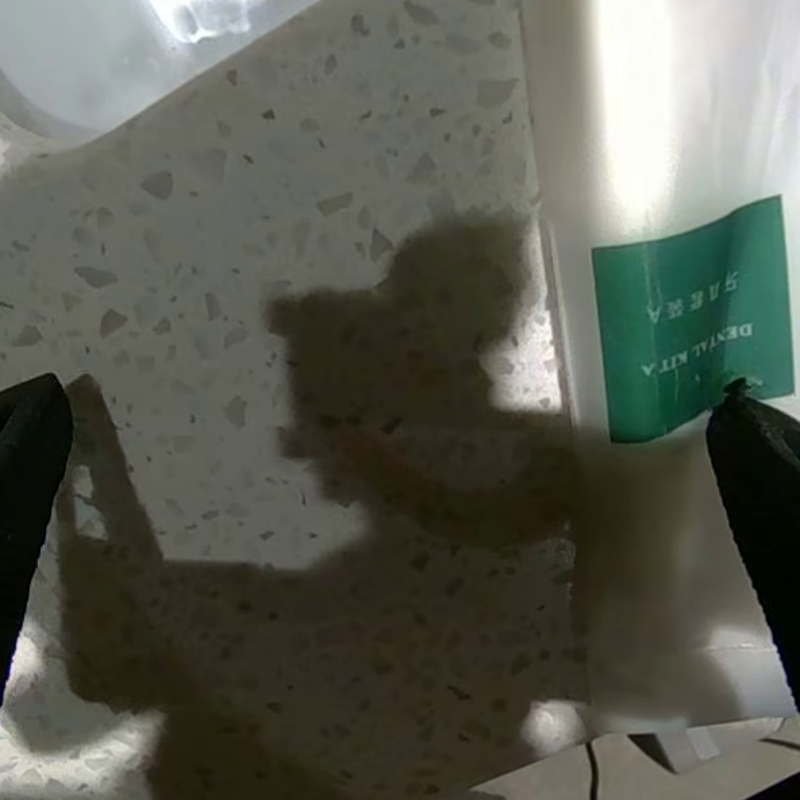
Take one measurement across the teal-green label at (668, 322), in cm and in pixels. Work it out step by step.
Real span ≈ 2.7 cm
Endpoints: (600, 329), (790, 311)
Apparent span = sqrt((790 - 600)^2 + (329 - 311)^2) = 191 px
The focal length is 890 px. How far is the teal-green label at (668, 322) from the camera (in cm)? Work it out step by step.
Distance = focal length * real span / apparent span = 890 * 2.7 / 191 = 12.6 cm
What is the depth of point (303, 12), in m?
0.115
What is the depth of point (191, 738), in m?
0.163
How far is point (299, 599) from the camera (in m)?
0.150
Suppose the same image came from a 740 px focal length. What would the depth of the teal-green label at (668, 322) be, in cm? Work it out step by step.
Distance = focal length * real span / apparent span = 740 * 2.7 / 191 = 10.5 cm
